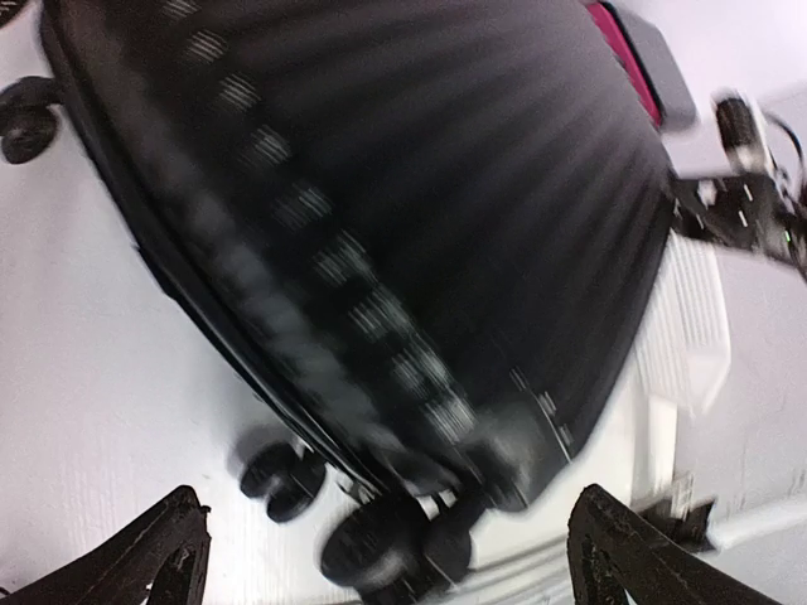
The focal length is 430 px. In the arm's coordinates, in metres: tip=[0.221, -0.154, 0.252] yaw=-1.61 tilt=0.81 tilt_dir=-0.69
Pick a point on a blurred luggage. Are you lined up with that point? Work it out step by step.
Blurred luggage: at (416, 213)
Where the gripper would land if it went straight down: (212, 411)
Error right in the picture: about 0.035 m
Error up in the picture: about 0.092 m
Picture right, in the arm's axes = (cos(yaw), sin(yaw)) = (cos(-1.61), sin(-1.61)) = (-0.039, -0.999)
Picture up, in the arm's axes = (-sin(yaw), cos(yaw)) = (0.999, -0.039)
Move = error right * picture right + error up * picture up = 0.035 * (-0.039, -0.999) + 0.092 * (0.999, -0.039) = (0.091, -0.039) m
Goal = tip + move = (0.221, -0.154) + (0.091, -0.039) = (0.312, -0.193) m
Length of the move = sqrt(0.091^2 + (-0.039)^2) = 0.099 m
Lined up (within 0.02 m)? 0.099 >= 0.02, so no
